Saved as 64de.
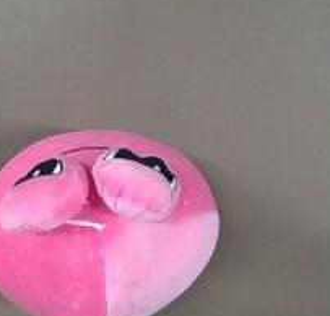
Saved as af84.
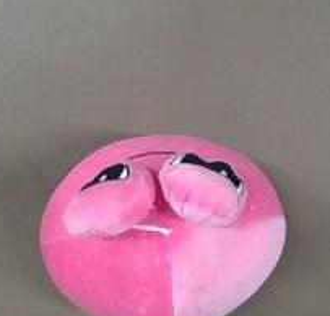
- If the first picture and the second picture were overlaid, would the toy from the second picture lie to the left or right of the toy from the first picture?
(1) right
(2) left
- 1
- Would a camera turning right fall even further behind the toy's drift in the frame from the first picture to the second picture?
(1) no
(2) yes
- 1
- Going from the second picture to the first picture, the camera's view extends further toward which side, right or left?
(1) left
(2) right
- 2
